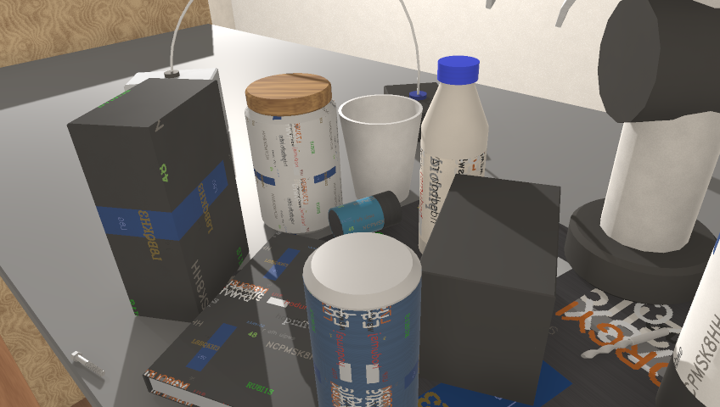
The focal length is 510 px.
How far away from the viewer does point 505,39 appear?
2740 mm

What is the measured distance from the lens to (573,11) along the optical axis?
8.262 feet

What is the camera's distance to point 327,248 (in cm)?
23.6

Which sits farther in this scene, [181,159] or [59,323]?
[59,323]

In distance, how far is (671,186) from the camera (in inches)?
13.98

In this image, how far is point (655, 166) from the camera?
13.93 inches

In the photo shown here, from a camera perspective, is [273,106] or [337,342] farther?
[273,106]

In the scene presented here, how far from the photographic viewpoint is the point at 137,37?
4.032 feet

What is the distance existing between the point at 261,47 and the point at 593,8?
1.999 m

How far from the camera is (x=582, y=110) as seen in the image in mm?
729

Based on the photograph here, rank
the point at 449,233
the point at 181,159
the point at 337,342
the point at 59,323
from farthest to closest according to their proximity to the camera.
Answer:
the point at 59,323 → the point at 181,159 → the point at 449,233 → the point at 337,342

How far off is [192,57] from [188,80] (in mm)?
742

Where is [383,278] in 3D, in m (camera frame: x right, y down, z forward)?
(0.010, 0.032, 0.216)

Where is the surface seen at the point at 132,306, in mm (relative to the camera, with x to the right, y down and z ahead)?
(-175, 80, 395)

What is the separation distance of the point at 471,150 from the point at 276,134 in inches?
6.36

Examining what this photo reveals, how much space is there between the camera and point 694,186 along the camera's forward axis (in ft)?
1.166

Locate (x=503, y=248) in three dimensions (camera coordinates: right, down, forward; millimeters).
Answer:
(85, 27, 305)

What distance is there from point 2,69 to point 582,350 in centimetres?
117.3

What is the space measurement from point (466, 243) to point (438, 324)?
0.051 meters

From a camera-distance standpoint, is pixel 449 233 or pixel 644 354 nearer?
pixel 449 233

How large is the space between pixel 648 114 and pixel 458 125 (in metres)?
0.122

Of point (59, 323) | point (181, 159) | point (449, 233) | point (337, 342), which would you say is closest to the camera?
point (337, 342)

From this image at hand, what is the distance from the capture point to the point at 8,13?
40.63 inches
